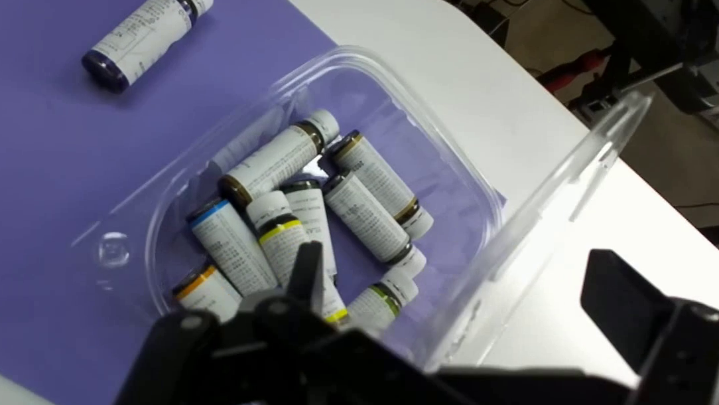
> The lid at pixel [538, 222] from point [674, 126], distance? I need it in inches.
approx. 74.9 inches
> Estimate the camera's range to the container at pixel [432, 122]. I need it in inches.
approx. 14.0 inches
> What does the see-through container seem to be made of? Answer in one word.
Plastic
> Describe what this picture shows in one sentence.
A clear container holding several small labelled bottles sits on a purple surface, with another bottle lying outside it and dark gripper parts at the bottom of the view.
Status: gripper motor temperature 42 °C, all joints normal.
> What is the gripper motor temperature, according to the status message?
42 °C
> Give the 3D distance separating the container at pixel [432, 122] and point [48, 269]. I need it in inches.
approx. 9.9 inches
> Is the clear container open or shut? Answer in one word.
Open
